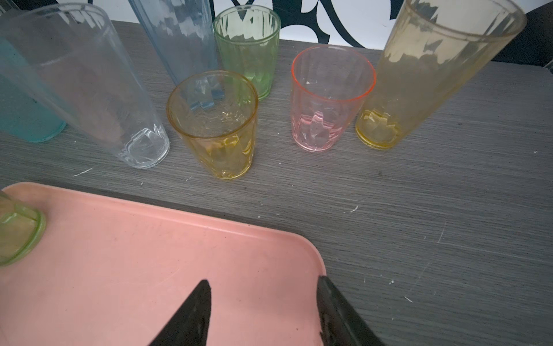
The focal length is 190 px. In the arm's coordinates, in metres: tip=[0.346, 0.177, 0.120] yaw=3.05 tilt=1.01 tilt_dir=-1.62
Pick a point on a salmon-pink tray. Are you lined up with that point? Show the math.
Salmon-pink tray: pixel (121, 257)
Going straight down, the gripper lands at: (269, 291)
Offset right in the picture ≈ -0.153 m
Offset up in the picture ≈ 0.030 m
Picture right, in the arm's axes = (cos(yaw), sin(yaw)) = (cos(3.05), sin(3.05)) = (-0.996, 0.091)
Picture up, in the arm's axes = (-sin(yaw), cos(yaw)) = (-0.091, -0.996)
Move = offset right · picture right + offset up · picture up = -0.153 · (-0.996, 0.091) + 0.030 · (-0.091, -0.996) = (0.150, -0.044) m
Target = tip + move = (0.346, 0.177) + (0.150, -0.044) = (0.496, 0.133) m
Length of the move = √(0.150² + (-0.044)²) = 0.156 m
Lined up (within 0.02 m)? 0.156 ≥ 0.02, so no
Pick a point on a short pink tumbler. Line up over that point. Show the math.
Short pink tumbler: pixel (337, 63)
Going straight down, the gripper lands at: (269, 291)
Offset right in the picture ≈ 0.085 m
Offset up in the picture ≈ 0.214 m
Picture right, in the arm's axes = (cos(yaw), sin(yaw)) = (cos(3.05), sin(3.05)) = (-0.996, 0.091)
Picture up, in the arm's axes = (-sin(yaw), cos(yaw)) = (-0.091, -0.996)
Move = offset right · picture right + offset up · picture up = 0.085 · (-0.996, 0.091) + 0.214 · (-0.091, -0.996) = (-0.104, -0.205) m
Target = tip + move = (0.346, 0.177) + (-0.104, -0.205) = (0.242, -0.028) m
Length of the move = √((-0.104)² + (-0.205)²) = 0.230 m
Already lined up (within 0.02 m)? 0.230 ≥ 0.02, so no
